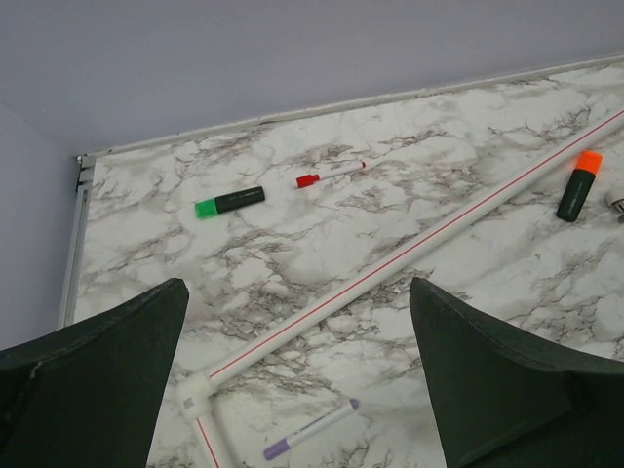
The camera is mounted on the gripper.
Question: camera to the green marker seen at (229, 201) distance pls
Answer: 56.4 cm

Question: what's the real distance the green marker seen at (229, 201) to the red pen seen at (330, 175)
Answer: 15.3 cm

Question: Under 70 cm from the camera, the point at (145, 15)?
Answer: Yes

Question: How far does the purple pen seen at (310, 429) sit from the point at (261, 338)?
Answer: 11.9 cm

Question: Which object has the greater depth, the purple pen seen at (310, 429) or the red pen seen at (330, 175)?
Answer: The red pen

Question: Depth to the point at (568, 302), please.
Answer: 45.9 cm

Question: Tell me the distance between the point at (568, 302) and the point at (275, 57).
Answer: 50.1 cm

